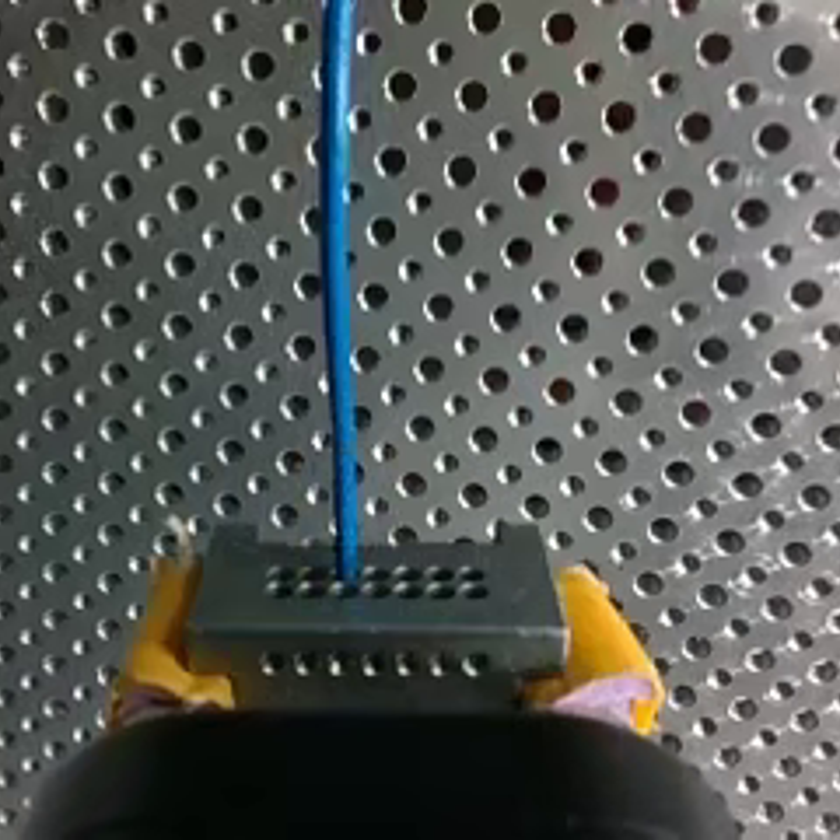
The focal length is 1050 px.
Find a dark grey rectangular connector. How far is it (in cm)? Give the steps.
Location: (425, 638)
Edges: (190, 617), (561, 617)
Size in the image = 561 - 190 = 371 px
Actual size: about 4.0 cm
Distance = focal length * actual size / size in the image = 1050 * 4.0 / 371 = 11.3 cm
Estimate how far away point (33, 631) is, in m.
0.39
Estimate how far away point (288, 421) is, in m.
0.34
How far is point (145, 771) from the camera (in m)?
0.08
